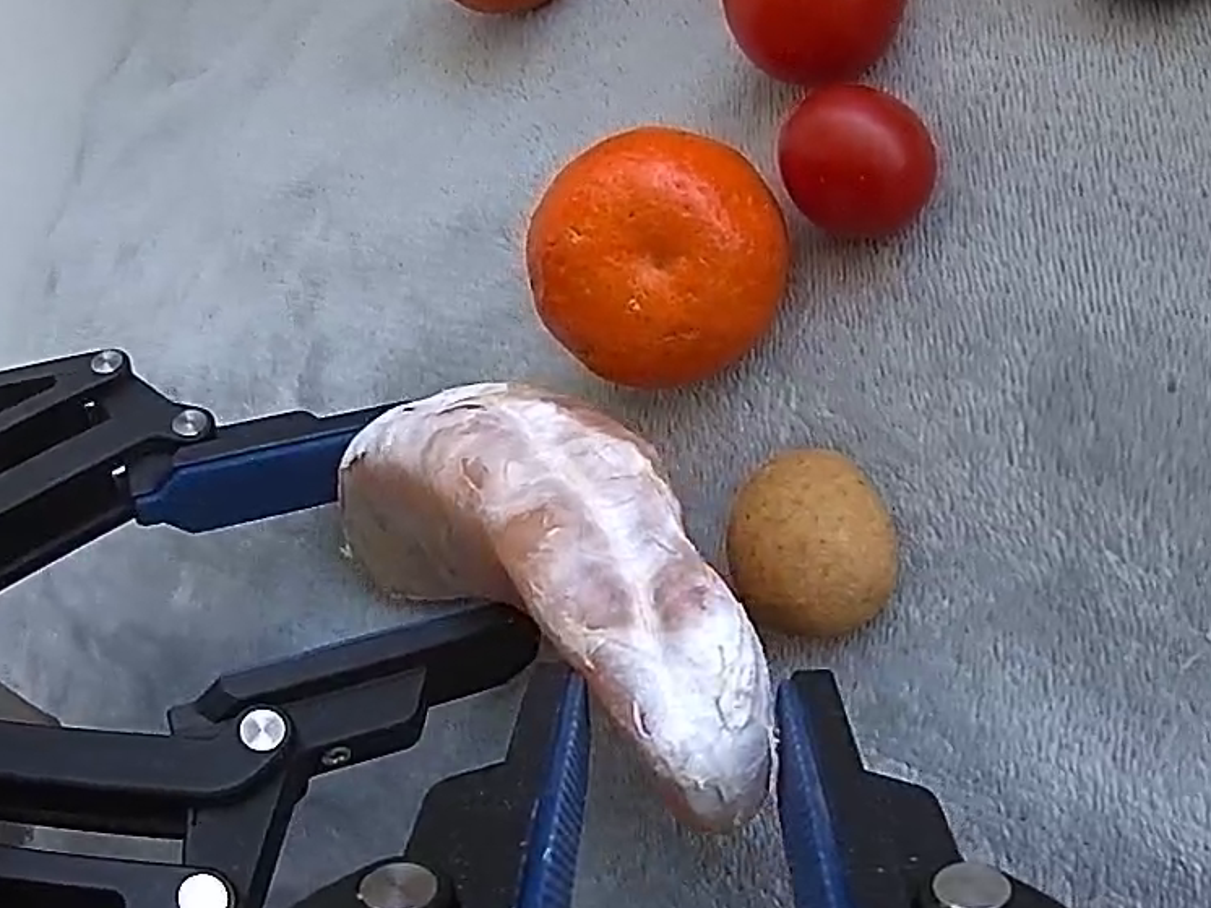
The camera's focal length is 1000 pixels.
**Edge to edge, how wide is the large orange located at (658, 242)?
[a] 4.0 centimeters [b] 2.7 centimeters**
a

